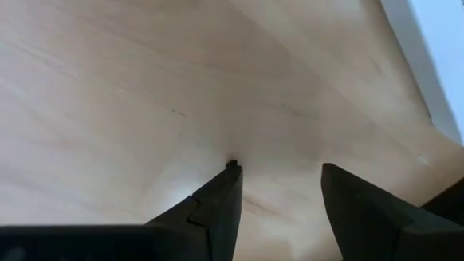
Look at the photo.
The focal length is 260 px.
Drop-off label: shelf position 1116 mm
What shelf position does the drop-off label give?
1116 mm

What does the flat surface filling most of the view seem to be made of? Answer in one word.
Wood

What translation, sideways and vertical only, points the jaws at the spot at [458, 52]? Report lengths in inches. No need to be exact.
2 right and 2 up

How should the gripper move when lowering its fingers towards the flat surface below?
Slowly, without scraping the surface.

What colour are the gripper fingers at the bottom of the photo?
The gripper fingers are black.

